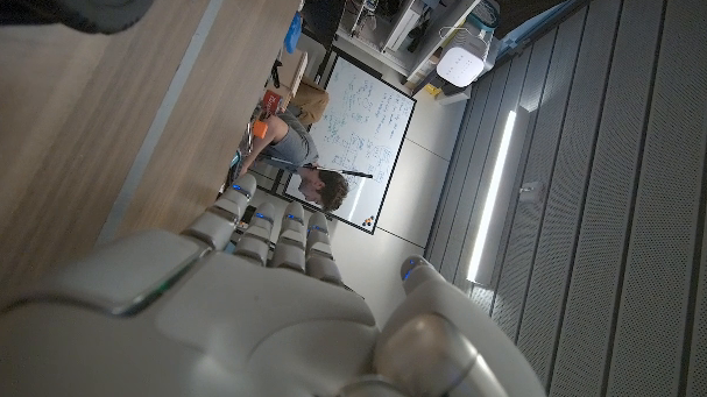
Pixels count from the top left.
Relative to the camera, pixel [323, 51] sits at a depth of 224 cm.
Relative to the camera, pixel [61, 259] sits at a depth of 14 cm.
Relative to the camera, pixel [262, 9] sits at a depth of 32 cm.
Relative to the camera, pixel [54, 241] sits at a depth of 13 cm.
